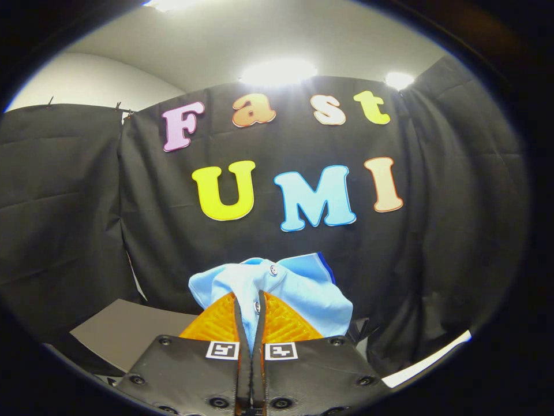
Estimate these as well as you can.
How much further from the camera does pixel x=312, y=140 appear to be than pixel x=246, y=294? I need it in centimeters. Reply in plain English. Pixel x=312, y=140 sits 71.2 centimeters further back.
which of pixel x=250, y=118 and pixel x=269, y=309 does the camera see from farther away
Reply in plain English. Farther: pixel x=250, y=118
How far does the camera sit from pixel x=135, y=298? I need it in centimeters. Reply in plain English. 71.8 centimeters.
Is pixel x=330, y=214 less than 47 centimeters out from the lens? nope
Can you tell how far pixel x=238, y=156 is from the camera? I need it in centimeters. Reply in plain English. Around 87.4 centimeters.
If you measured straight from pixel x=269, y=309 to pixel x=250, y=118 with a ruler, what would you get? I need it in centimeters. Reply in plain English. That's roughly 96.5 centimeters.
